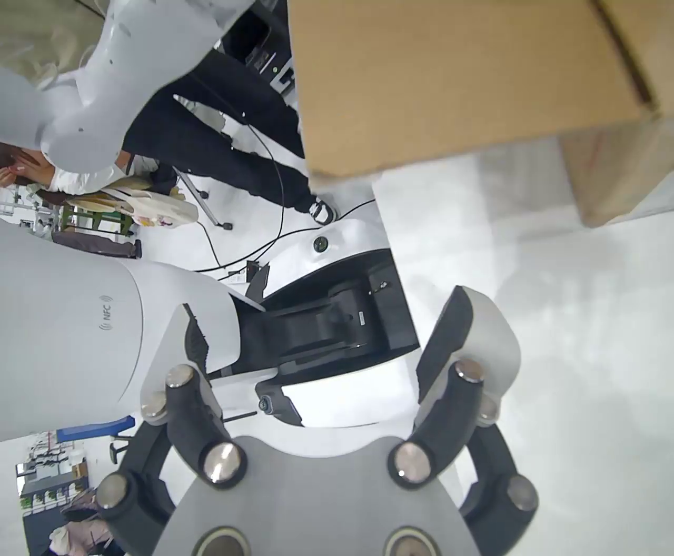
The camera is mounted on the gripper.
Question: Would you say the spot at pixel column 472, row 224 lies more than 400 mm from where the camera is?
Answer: No.

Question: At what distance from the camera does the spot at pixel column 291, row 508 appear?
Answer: About 55 mm.

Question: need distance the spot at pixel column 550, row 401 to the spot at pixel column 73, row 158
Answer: About 662 mm.

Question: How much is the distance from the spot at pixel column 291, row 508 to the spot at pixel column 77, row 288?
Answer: About 351 mm.

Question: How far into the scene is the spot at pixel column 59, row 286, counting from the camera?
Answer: About 265 mm.

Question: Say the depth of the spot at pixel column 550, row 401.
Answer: About 208 mm.

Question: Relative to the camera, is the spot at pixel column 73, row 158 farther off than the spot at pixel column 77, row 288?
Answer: Yes.

